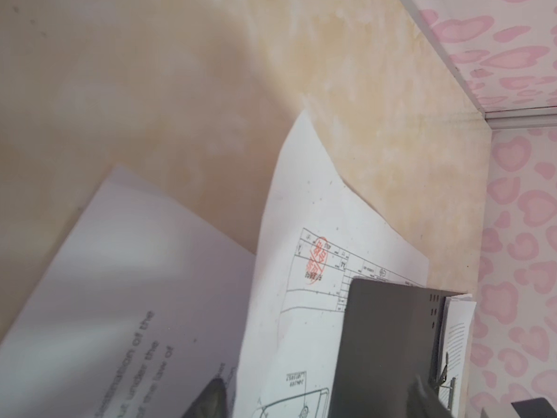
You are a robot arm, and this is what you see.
depth separation pixel (187, 135) to pixel (463, 151) (centimetres)	31.6
closest to lens, pixel (254, 104) or pixel (92, 320)	pixel (92, 320)
larger camera distance pixel (105, 257) or pixel (347, 373)	pixel (347, 373)
pixel (155, 92) distance from lens (centimetres)	10.0
real distance pixel (254, 104) to pixel (155, 92) (centimetres)	4.0
